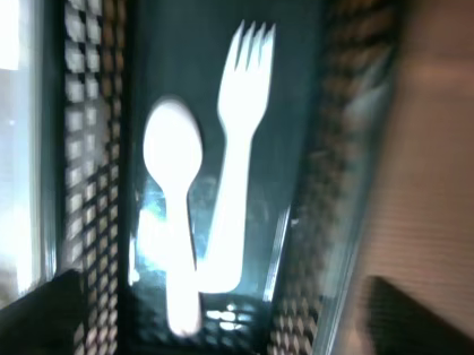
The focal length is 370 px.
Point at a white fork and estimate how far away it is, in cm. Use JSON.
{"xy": [247, 70], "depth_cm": 20.5}
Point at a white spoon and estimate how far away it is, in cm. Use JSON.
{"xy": [172, 138], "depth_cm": 21.4}
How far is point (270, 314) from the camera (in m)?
0.24
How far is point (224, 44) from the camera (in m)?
0.20
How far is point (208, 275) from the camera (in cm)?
24.1
